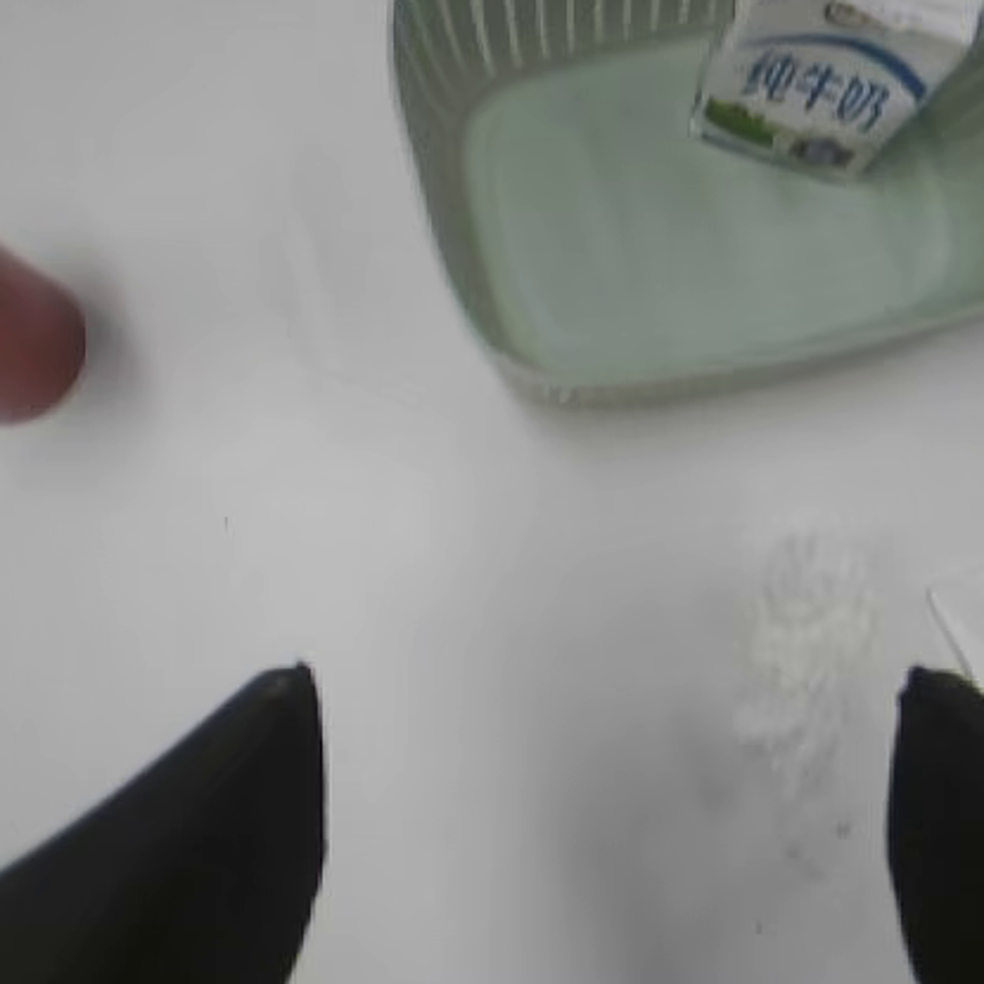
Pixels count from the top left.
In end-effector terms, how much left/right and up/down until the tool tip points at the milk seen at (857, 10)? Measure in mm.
right 76 mm, then up 70 mm
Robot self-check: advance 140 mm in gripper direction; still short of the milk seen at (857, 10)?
yep
